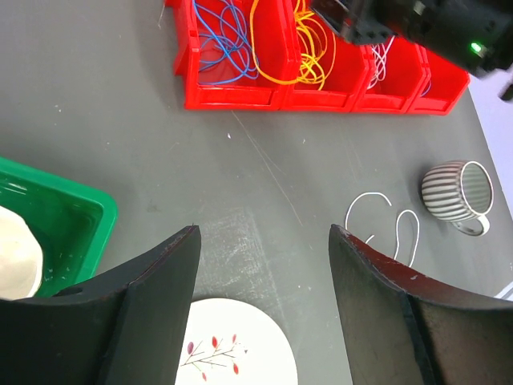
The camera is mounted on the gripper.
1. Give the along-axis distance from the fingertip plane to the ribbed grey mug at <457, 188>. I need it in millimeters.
About 232 millimeters, forward only.
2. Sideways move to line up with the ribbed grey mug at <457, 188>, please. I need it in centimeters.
About 29.6 centimeters to the right.
